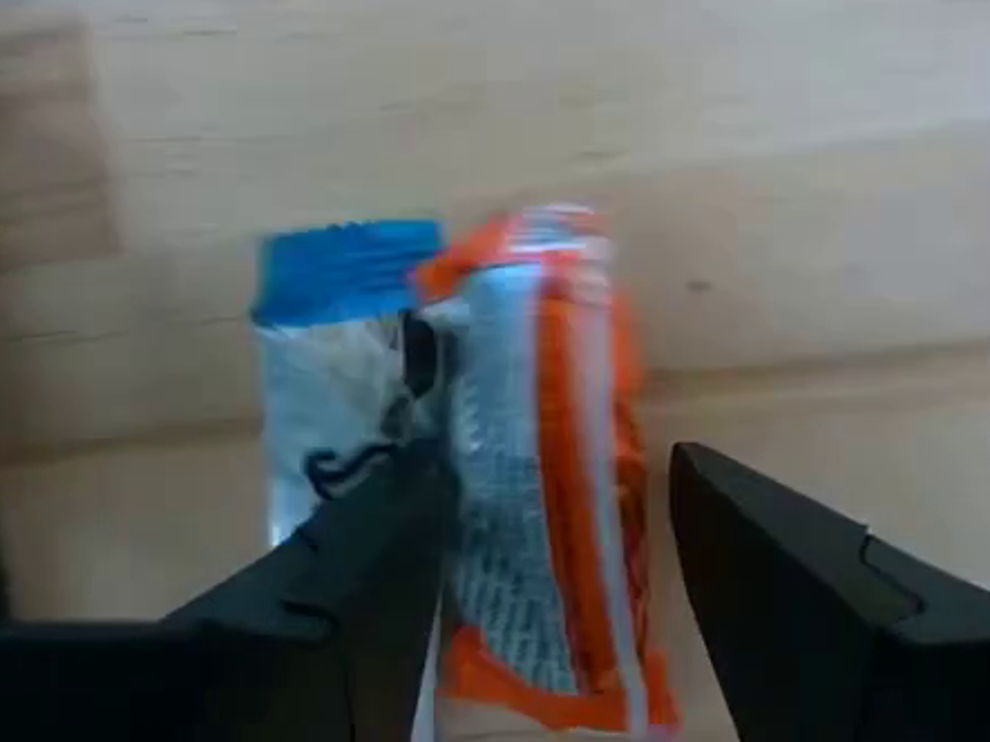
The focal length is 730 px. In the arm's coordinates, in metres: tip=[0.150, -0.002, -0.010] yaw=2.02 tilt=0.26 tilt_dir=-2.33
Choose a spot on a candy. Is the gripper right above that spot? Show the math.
Candy: pixel (532, 463)
Where the gripper would land: (560, 472)
Offset right in the picture: about -0.003 m
Offset up in the picture: about 0.007 m
Picture right, in the arm's axes = (cos(yaw), sin(yaw)) = (cos(2.02), sin(2.02)) = (-0.434, 0.901)
Picture up, in the arm's axes = (-sin(yaw), cos(yaw)) = (-0.901, -0.434)
Move = offset right * picture right + offset up * picture up = -0.003 * (-0.434, 0.901) + 0.007 * (-0.901, -0.434) = (-0.005, -0.006) m
Goal = tip + move = (0.150, -0.002) + (-0.005, -0.006) = (0.145, -0.008) m
Length of the move = sqrt((-0.005)^2 + (-0.006)^2) = 0.008 m
Lined up (within 0.02 m)? 0.008 < 0.02, so yes
